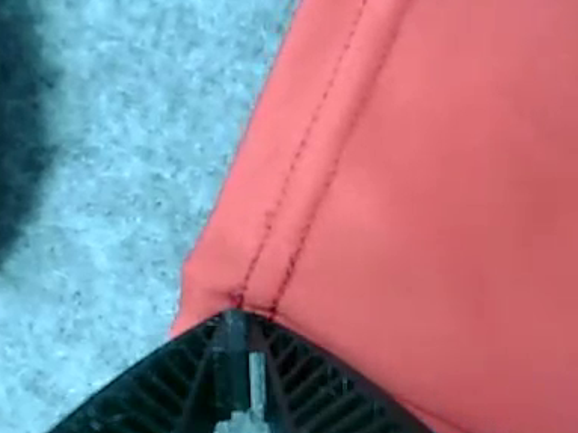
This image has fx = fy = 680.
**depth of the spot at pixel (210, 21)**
0.123 metres

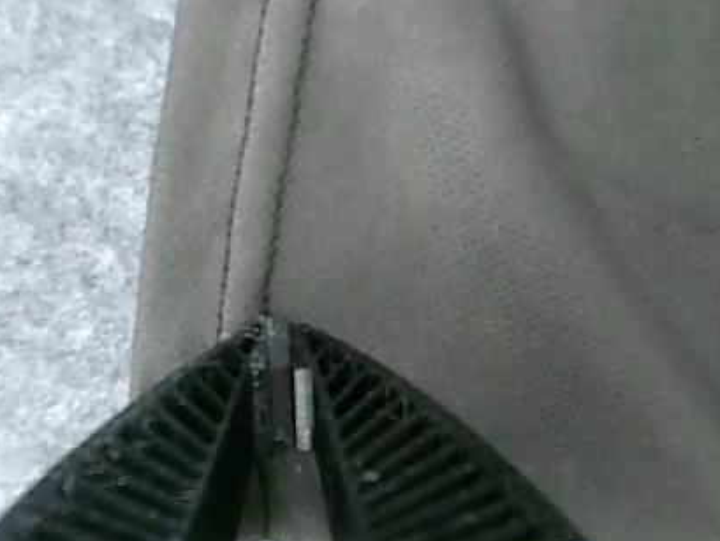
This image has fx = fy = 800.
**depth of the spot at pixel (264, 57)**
0.115 metres

